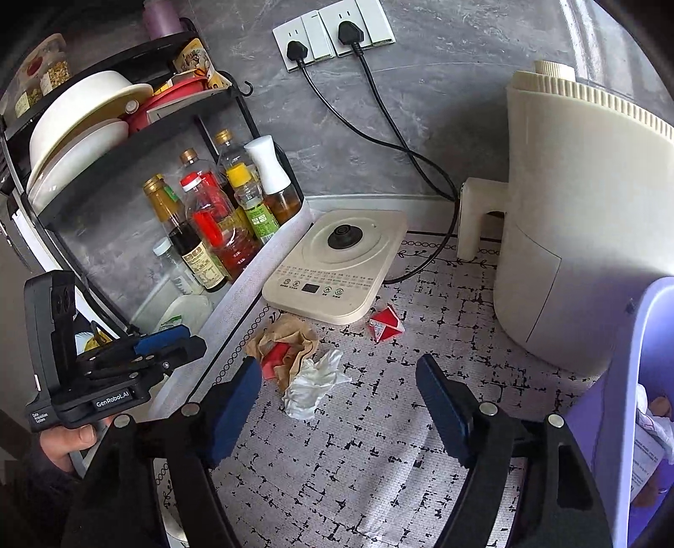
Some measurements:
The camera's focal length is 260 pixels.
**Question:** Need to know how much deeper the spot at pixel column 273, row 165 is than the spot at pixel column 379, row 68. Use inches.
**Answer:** 5.8

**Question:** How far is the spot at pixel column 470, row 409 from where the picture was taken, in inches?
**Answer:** 2.9

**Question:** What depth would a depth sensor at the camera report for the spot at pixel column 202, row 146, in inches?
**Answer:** 18.3

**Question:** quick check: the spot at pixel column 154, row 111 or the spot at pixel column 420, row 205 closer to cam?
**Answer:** spot at pixel column 154, row 111

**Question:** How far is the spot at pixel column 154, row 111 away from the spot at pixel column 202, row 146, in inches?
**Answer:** 10.4

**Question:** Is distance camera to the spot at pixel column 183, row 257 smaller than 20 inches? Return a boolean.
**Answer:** True

